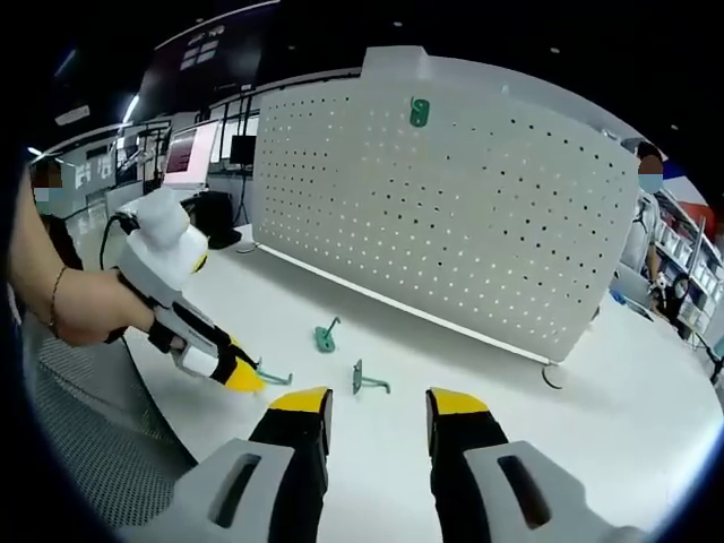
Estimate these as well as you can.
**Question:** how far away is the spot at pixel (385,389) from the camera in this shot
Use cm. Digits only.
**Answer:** 25.7

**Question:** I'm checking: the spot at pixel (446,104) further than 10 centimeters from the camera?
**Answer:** yes

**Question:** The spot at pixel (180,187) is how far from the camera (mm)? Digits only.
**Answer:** 590

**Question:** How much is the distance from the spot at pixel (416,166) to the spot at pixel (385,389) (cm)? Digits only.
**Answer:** 29.8

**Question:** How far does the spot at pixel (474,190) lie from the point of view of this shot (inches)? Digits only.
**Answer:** 11.4

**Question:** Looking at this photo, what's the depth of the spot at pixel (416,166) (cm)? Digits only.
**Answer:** 31.3

